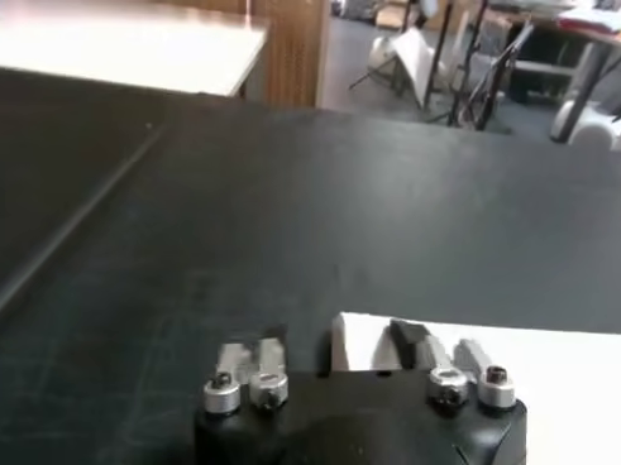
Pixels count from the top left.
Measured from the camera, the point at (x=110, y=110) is 0.45 m away.
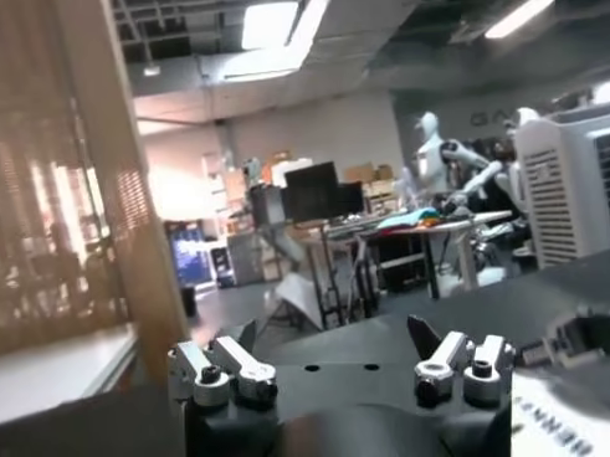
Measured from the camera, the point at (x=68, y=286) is 1.30 m away.
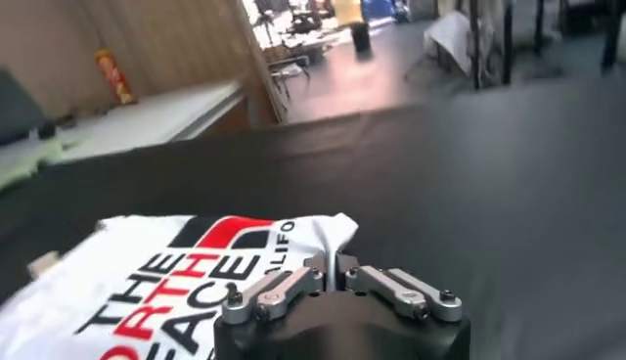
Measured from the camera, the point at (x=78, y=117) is 1.34 m away.
